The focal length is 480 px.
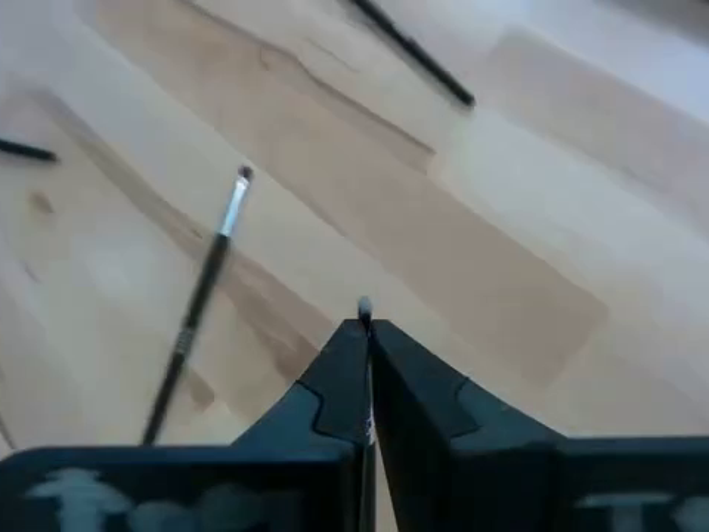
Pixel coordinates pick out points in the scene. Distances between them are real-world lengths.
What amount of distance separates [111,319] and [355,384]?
0.622ft

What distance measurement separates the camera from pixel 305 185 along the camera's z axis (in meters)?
0.226

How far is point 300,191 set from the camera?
22.6 centimetres

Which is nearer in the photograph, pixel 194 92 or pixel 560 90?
pixel 560 90

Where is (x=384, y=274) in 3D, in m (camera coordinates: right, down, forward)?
(0.012, 0.003, 0.207)

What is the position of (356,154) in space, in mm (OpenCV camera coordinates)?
(1, -52, 226)

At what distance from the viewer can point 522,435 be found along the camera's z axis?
2.39 inches

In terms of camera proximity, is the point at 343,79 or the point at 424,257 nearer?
the point at 424,257

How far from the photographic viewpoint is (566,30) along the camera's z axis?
0.740 feet

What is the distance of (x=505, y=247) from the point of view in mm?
201

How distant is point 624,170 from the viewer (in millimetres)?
202

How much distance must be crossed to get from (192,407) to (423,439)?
0.527 ft

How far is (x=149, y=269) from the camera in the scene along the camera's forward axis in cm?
22.8

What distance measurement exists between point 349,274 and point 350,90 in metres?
0.094

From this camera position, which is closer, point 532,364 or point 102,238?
point 532,364

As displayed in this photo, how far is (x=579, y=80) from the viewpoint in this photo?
21.7 centimetres

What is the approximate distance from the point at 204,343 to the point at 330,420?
0.162 m
